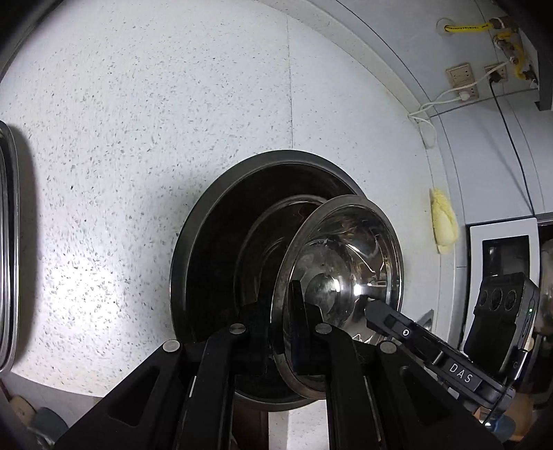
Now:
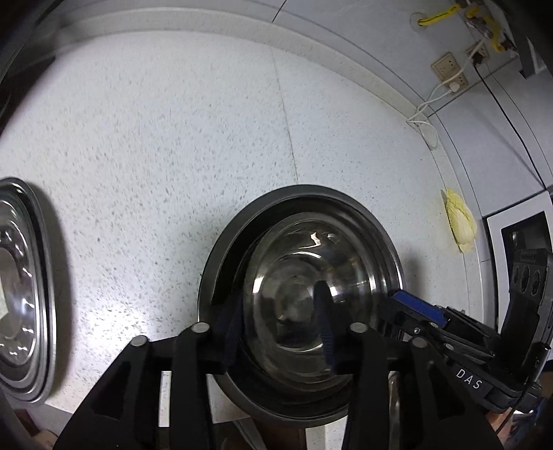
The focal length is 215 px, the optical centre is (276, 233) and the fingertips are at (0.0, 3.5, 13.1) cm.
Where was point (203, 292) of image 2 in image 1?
[179, 255]
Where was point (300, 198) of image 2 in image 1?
[298, 166]
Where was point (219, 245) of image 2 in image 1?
[201, 204]
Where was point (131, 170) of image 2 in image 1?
[117, 114]
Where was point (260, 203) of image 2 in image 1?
[251, 164]
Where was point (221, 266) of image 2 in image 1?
[201, 227]
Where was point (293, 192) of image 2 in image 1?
[289, 158]
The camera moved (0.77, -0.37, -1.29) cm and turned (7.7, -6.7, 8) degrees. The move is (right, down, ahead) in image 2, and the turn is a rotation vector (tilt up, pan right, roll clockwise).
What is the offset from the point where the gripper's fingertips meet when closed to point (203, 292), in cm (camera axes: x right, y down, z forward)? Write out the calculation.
In image 1: (179, 255)
Lens distortion: small
With the camera's turn undone = (179, 255) rotated by (-7.7, 6.7, -8) degrees = (212, 295)
Disparity in x = 212 - 203 = 9 px, too small to triangulate
Depth by eye ≈ 10.9 cm
Right of the camera ≈ -4.0 cm
Down from the camera ≈ 3.2 cm
Offset = (right, down, depth) - fingertips = (-4.0, 3.2, 10.9) - (0.0, 3.5, 13.1) = (-4.0, -0.3, -2.2) cm
Between the fingers? maybe
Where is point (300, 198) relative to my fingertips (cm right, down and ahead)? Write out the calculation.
In image 1: (298, 166)
Lens distortion: small
With the camera's turn undone = (298, 166) rotated by (-7.7, 6.7, -8) degrees = (315, 192)
Disparity in x = 315 - 300 = 15 px
Pixels from centre = 315 - 276 = 39 px
Depth = (focal length × move right - pixels from centre × move ahead) / disparity = (215 × 0.77 - 39 × (-1.29)) / 15 = (165.55 - (-50.31)) / 15 = 215.86 / 15 = 14.4 cm
Right of the camera = (x - centre x) × depth / focal length = (300 - 276) × 14.4 / 215 = 1.6 cm
Down from the camera = (y - centre y) × depth / focal length = (198 - 233) × 14.4 / 215 = -2.3 cm
Offset = (right, down, depth) - fingertips = (1.6, -2.3, 14.4) - (0.0, 3.5, 13.1) = (1.6, -5.8, 1.3) cm
Between the fingers? no
